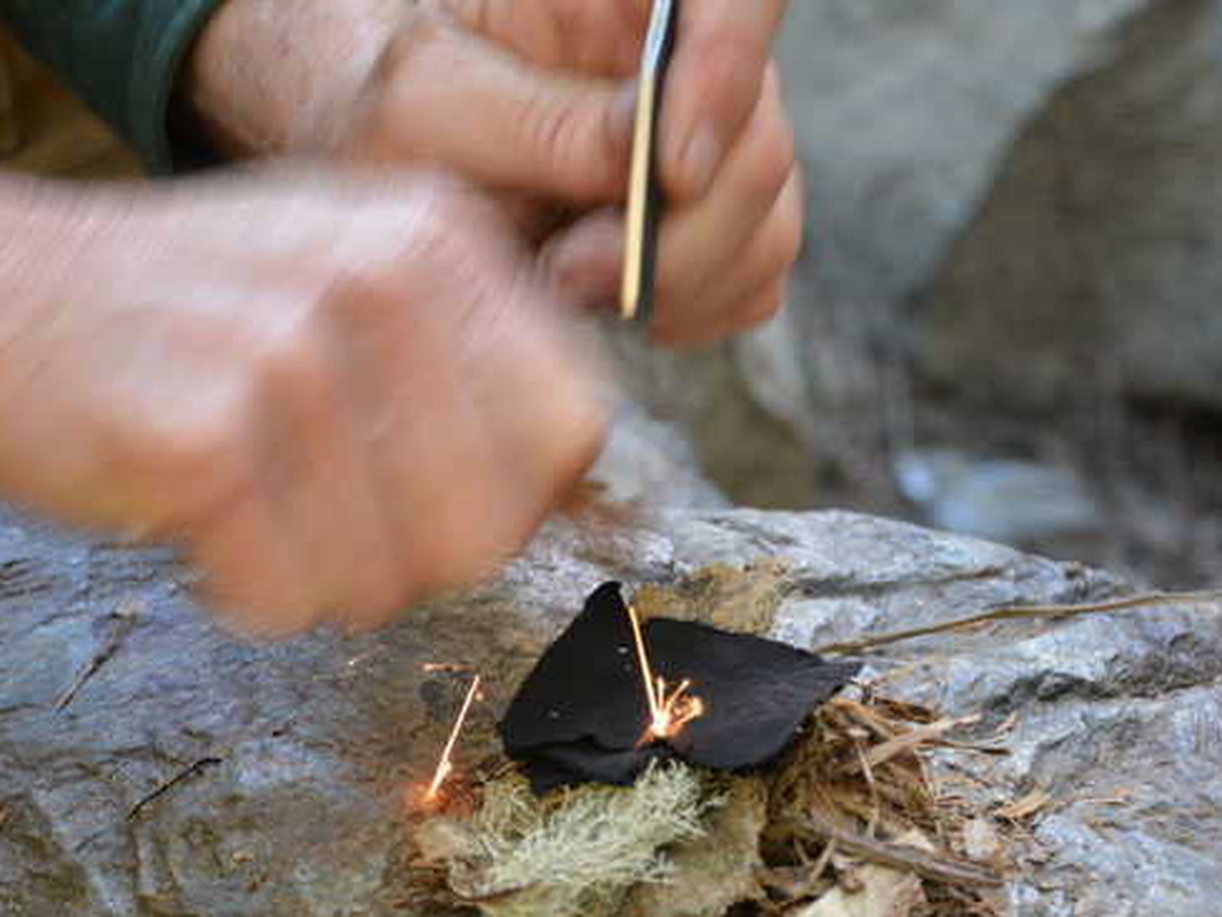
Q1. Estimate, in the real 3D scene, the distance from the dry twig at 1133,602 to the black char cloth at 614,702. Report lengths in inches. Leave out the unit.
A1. 3.8

